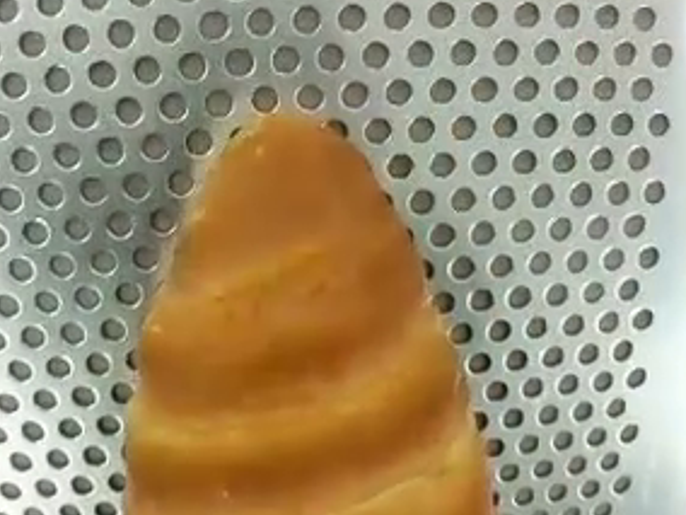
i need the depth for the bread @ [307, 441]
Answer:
About 13.4 cm
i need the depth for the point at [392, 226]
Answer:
About 14.4 cm
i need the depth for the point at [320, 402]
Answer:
About 13.5 cm
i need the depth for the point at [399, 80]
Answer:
About 16.0 cm
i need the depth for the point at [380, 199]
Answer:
About 14.3 cm
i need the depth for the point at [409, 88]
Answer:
About 16.0 cm
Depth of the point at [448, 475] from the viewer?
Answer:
About 14.1 cm
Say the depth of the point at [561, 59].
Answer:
About 15.9 cm
